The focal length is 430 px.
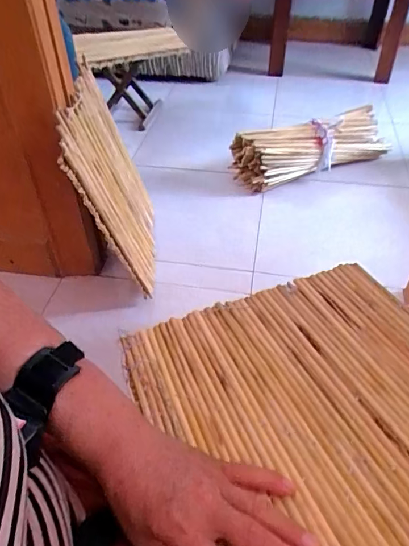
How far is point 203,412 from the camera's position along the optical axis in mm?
411

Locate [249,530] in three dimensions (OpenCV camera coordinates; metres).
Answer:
(0.031, 0.177, 0.299)

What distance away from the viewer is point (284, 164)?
52.76 inches

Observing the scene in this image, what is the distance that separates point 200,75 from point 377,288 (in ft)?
5.503

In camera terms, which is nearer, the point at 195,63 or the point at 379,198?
the point at 379,198

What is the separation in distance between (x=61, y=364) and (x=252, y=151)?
1088 mm

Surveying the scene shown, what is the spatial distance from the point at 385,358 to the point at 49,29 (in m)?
0.852

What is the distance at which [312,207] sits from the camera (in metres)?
1.380

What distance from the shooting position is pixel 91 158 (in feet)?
3.083

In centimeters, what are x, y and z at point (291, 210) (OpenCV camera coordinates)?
(27.4, -19.7, 137.2)

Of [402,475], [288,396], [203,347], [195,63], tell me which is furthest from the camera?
[195,63]

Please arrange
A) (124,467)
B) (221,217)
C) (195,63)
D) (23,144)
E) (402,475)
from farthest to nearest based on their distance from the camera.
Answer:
(195,63), (221,217), (23,144), (402,475), (124,467)

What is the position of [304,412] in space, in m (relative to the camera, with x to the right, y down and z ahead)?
(0.091, 0.128, 0.397)

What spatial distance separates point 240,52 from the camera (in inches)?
74.32

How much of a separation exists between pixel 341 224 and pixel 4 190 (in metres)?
0.980

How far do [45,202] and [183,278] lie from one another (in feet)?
1.294

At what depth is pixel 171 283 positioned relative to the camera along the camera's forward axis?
1.164 metres

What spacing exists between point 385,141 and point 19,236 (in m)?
1.172

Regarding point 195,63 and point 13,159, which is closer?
point 13,159

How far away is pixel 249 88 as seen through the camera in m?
1.720

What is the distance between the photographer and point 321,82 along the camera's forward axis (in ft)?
5.842

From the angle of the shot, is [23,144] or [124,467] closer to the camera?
[124,467]

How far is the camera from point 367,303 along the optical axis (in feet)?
1.648
